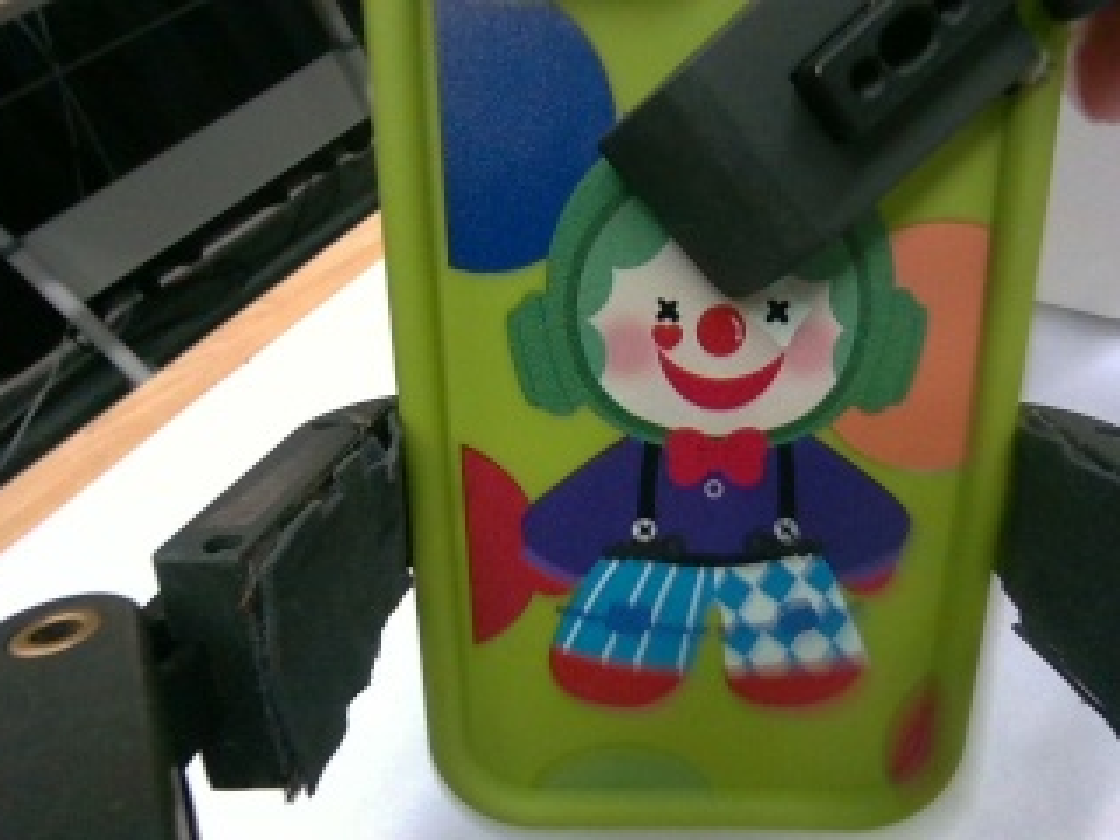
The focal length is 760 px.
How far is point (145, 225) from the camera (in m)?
1.478
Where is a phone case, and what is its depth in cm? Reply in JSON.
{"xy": [708, 467], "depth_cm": 8.7}
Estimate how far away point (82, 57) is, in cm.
146.6
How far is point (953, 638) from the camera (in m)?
0.090
